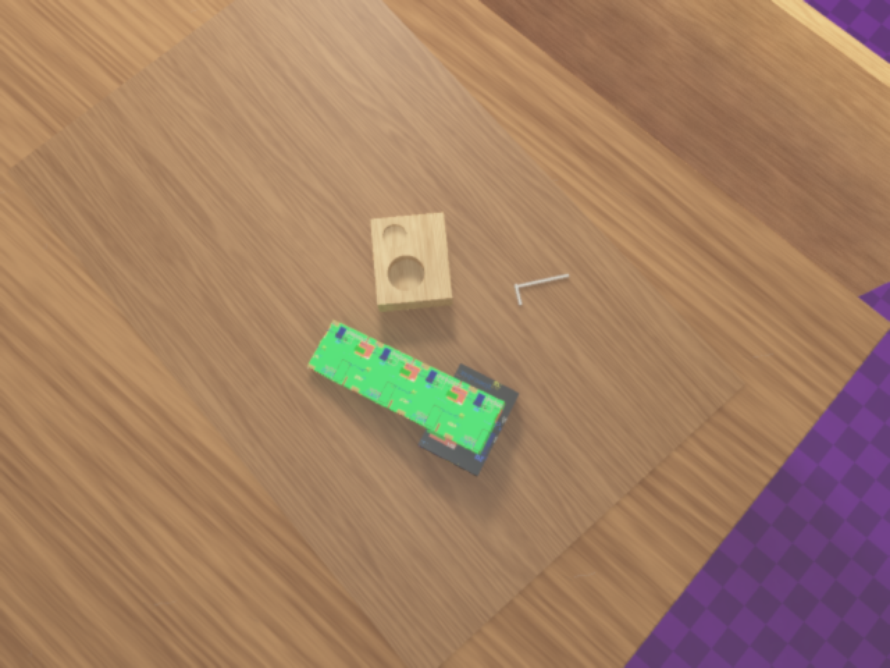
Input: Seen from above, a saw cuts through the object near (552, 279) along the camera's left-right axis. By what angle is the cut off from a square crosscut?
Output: 78°
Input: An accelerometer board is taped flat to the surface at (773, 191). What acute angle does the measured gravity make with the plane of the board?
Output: 0°
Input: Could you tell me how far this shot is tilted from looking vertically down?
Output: 11°
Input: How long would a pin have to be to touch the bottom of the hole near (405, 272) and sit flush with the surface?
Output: 0.7 inches
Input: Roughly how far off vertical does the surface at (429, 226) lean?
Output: 90°
